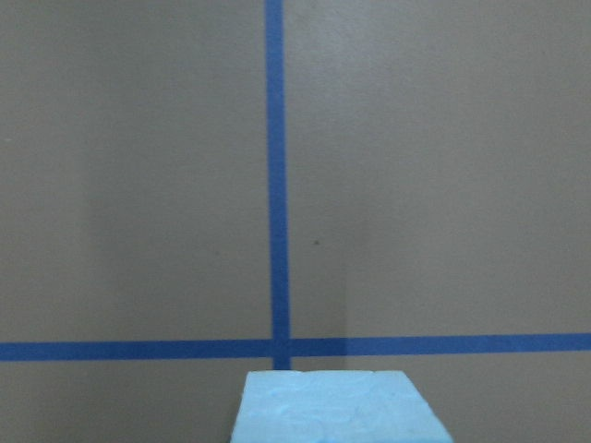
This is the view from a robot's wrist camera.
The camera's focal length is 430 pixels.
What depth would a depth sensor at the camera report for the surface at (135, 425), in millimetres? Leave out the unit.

247

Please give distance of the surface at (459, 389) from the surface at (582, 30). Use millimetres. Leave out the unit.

236

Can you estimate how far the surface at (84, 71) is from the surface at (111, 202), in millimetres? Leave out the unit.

80

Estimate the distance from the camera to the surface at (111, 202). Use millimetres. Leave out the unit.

250

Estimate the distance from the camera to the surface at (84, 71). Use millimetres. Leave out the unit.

252

